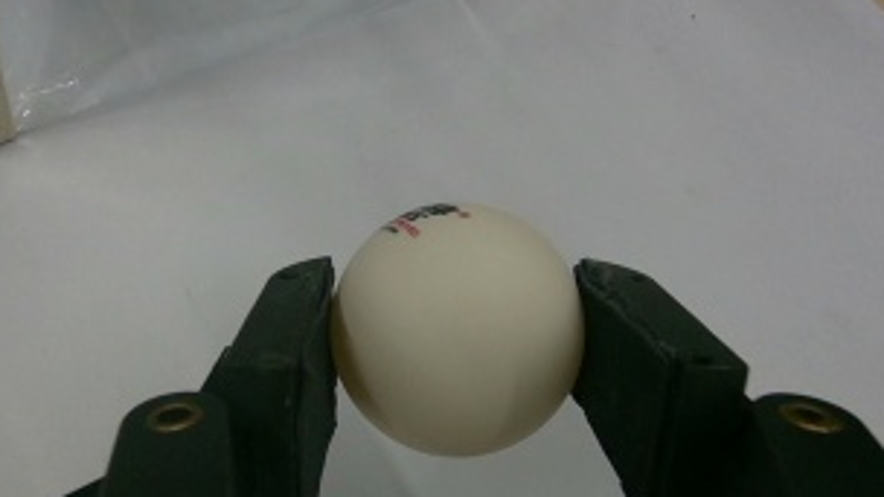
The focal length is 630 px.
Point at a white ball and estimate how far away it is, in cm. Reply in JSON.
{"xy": [457, 321], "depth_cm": 7.0}
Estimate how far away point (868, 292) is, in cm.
19.6
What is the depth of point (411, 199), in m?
0.191
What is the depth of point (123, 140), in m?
0.189
